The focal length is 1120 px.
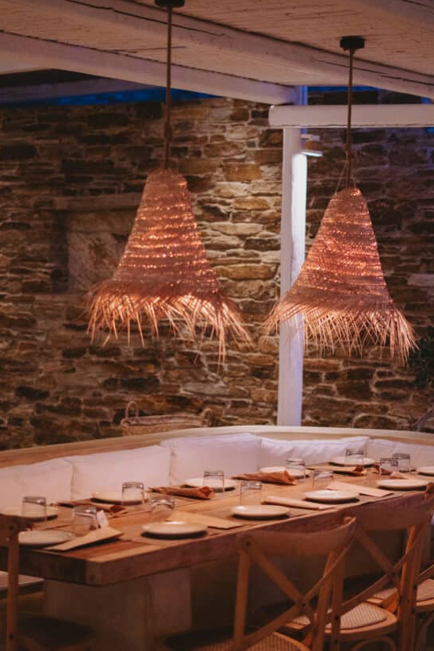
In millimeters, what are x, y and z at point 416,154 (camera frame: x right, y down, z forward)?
(1453, -1246, 8193)

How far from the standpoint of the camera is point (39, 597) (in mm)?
4738

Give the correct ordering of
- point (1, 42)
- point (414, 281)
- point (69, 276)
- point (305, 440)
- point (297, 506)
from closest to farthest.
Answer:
point (297, 506)
point (1, 42)
point (305, 440)
point (414, 281)
point (69, 276)

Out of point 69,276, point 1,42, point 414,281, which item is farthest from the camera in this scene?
point 69,276

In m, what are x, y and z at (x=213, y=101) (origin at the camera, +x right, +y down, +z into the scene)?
(-0.03, -1.79, 9.02)

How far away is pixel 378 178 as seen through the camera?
27.4ft

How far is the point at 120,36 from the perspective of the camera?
17.3 ft

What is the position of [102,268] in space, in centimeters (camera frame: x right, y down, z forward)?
(-99, -49, 976)

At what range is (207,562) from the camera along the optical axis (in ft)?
13.4

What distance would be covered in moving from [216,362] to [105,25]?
14.7 ft

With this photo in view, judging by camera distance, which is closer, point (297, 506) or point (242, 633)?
point (242, 633)

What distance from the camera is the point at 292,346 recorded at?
23.6 ft

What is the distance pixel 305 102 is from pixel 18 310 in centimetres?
374

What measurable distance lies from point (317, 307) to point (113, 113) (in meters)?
5.09

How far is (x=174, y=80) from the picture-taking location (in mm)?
6306

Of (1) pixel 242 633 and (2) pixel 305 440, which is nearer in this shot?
(1) pixel 242 633

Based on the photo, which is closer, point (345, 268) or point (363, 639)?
point (363, 639)

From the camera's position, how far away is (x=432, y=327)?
821cm

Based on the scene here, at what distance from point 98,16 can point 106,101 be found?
4.98m

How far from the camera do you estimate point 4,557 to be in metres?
3.65

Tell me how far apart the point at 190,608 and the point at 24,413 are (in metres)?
6.29

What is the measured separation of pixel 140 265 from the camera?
435cm

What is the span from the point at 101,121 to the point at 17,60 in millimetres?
3981
